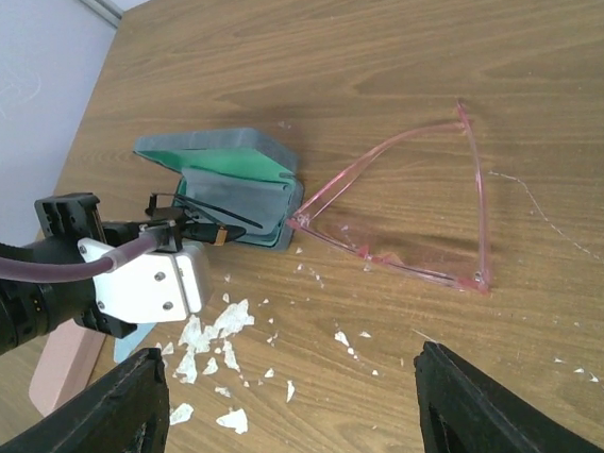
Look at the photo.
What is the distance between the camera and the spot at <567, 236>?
249 mm

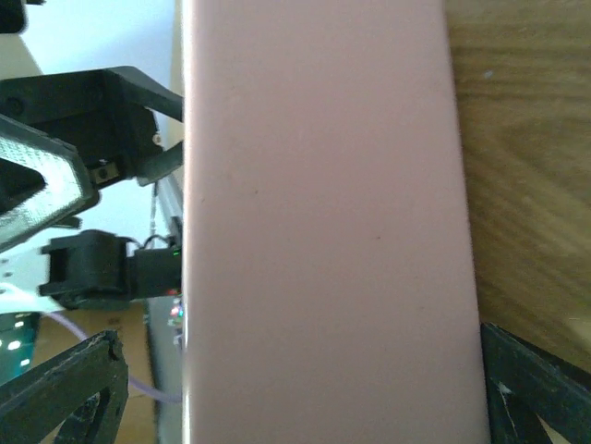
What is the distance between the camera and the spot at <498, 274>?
109 mm

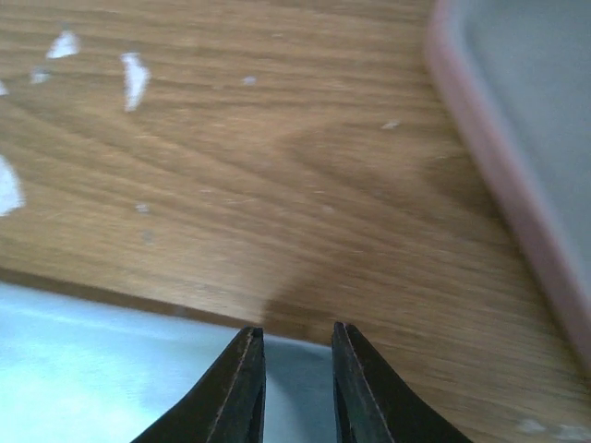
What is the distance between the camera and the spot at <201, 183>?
100 mm

